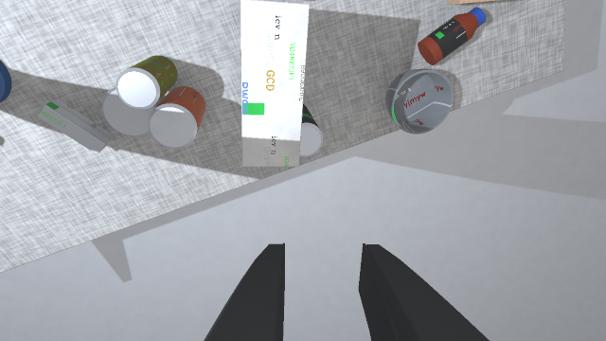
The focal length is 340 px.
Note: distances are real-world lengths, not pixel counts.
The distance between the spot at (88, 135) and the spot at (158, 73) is 0.183 metres.
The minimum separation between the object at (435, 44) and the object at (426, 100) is 0.008 metres.
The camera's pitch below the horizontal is 63 deg.
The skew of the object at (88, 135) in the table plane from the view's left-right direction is 44 deg.
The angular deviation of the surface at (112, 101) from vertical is 90 deg.
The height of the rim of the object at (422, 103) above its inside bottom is 0.044 metres.
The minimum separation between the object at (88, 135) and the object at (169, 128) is 0.101 metres.
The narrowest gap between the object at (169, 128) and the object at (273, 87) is 0.064 metres.
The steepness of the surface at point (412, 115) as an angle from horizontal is 2 deg.
